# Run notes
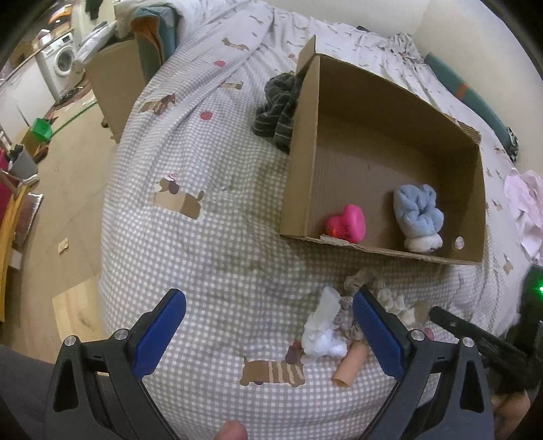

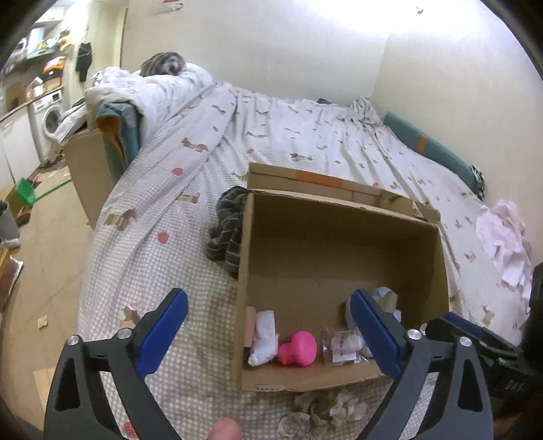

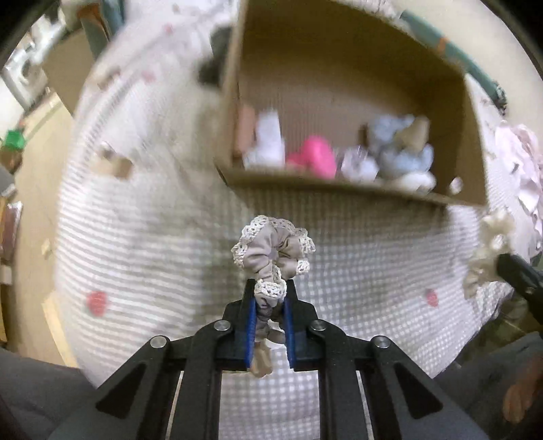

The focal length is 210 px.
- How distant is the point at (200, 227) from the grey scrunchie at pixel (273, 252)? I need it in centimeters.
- About 6 cm
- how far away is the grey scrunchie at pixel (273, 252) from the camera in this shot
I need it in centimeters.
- About 12 cm
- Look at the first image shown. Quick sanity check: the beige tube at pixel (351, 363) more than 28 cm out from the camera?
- No
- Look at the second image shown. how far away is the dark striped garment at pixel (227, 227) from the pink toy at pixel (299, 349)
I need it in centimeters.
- About 19 cm
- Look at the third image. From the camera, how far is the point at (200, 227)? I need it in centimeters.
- About 15 cm
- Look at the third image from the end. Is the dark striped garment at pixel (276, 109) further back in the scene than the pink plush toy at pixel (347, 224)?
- Yes
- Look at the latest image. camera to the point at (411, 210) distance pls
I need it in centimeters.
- About 18 cm
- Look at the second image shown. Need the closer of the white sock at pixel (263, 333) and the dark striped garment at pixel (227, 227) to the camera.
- The white sock
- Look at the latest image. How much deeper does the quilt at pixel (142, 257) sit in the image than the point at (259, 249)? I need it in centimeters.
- About 3 cm
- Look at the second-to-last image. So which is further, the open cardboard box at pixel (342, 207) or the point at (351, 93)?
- The point at (351, 93)
